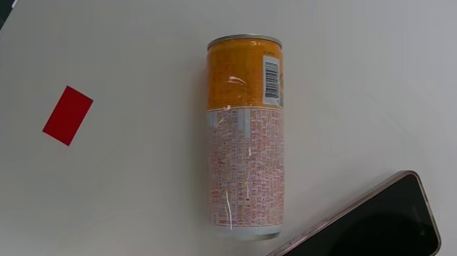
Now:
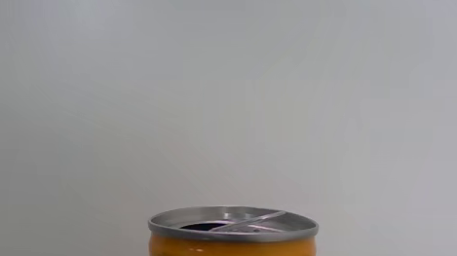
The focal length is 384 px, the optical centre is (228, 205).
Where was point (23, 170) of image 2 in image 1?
out of view
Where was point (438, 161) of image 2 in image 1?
out of view
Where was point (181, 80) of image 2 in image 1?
out of view
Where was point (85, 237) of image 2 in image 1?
out of view
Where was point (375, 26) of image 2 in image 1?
out of view
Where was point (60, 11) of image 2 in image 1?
out of view
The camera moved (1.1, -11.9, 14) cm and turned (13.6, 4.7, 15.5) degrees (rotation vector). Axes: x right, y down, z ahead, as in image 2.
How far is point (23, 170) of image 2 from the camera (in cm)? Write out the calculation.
Match in image 1: out of view, so can't triangulate
Depth ≈ 17.5 cm
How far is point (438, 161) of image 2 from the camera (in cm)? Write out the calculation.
Match in image 1: out of view, so can't triangulate
Depth ≈ 28.4 cm
